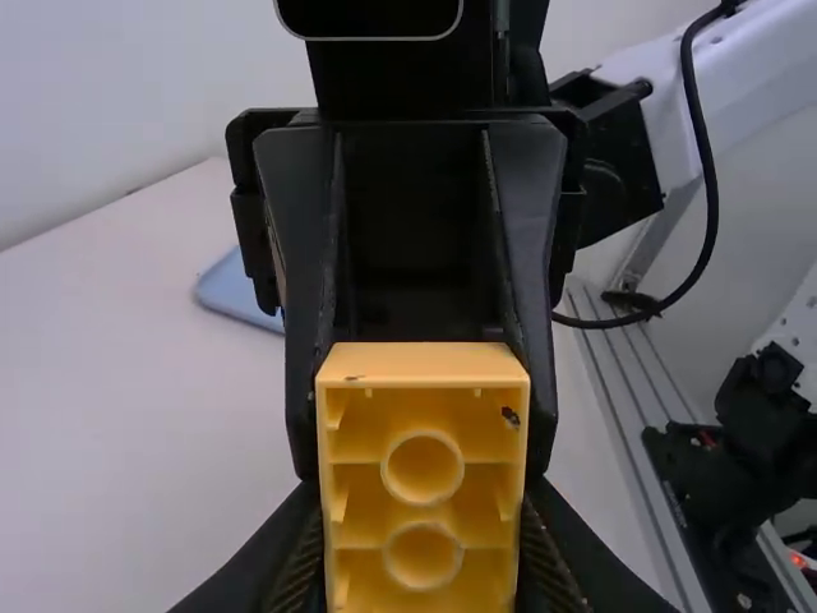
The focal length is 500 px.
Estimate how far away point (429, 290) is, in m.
0.15
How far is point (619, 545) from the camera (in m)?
0.44
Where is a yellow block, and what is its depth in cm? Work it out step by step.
Location: (424, 420)
Edge pixels: (321, 477), (524, 477)
Span in the image = 524 - 321 = 203 px
Physical span ≈ 3.1 cm
Depth = focal length · physical span / span in the image = 500 · 3.1 / 203 = 7.6 cm
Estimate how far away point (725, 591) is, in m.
0.40
